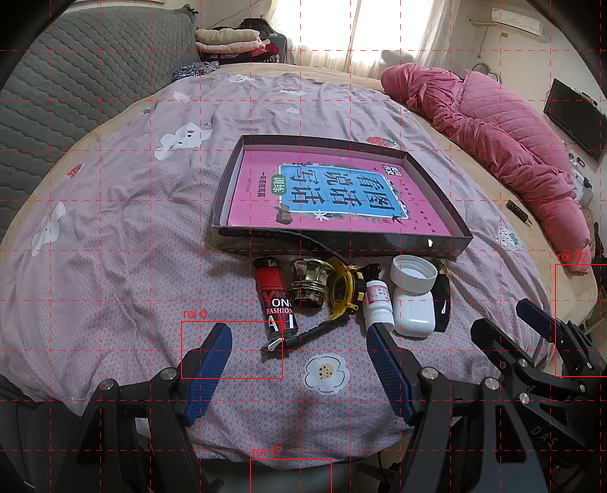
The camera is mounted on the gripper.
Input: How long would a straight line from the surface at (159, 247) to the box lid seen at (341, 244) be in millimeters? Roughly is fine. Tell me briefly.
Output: ~187 millimetres
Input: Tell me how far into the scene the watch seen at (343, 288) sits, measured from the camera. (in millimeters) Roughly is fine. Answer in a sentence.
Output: It's about 205 millimetres away.
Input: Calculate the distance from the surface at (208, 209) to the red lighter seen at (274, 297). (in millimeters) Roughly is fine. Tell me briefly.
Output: Roughly 140 millimetres in a straight line.
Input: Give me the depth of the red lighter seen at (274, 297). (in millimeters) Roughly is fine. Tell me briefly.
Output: Maybe 198 millimetres.
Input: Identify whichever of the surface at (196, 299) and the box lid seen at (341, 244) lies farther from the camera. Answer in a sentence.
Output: The box lid seen at (341, 244) is further away.
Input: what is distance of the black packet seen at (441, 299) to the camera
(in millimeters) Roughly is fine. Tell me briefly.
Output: 210 millimetres, roughly.
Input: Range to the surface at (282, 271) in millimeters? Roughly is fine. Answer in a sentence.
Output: The surface at (282, 271) sits about 220 millimetres away.
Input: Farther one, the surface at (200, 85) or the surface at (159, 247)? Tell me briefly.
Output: Farther: the surface at (200, 85)
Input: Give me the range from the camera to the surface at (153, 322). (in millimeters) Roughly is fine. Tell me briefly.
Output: Close to 169 millimetres.
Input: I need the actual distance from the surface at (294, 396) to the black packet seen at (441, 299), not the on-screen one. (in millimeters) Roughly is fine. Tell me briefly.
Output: Looks like 173 millimetres.
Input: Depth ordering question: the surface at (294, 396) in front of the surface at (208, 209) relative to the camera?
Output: Yes
